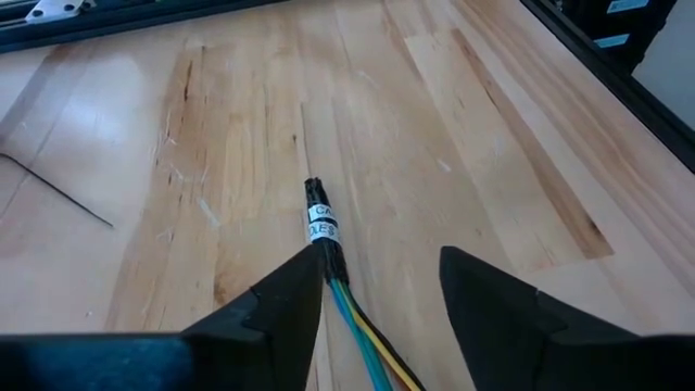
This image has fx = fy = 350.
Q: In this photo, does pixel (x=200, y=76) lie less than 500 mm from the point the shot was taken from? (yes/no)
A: Yes
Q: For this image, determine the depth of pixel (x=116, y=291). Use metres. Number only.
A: 0.173
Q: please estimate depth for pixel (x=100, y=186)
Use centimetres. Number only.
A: 22.0
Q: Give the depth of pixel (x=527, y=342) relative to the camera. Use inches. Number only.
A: 2.5
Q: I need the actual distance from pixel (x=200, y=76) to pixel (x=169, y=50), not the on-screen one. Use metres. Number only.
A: 0.061
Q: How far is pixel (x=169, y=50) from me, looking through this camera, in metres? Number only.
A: 0.312
